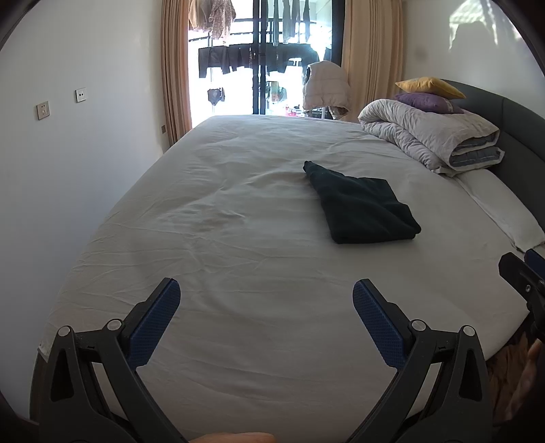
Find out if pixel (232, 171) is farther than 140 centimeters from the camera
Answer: Nope.
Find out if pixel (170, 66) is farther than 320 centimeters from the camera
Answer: Nope.
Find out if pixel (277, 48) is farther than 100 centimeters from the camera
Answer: Yep.
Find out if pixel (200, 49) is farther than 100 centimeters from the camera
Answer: Yep.
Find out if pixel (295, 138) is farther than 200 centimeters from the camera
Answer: Nope.
